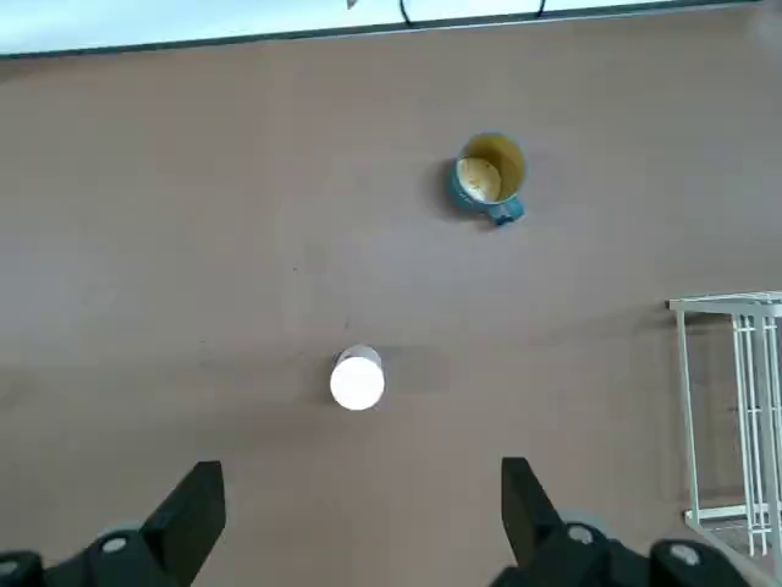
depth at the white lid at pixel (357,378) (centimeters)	50.8
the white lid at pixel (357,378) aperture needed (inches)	2.2
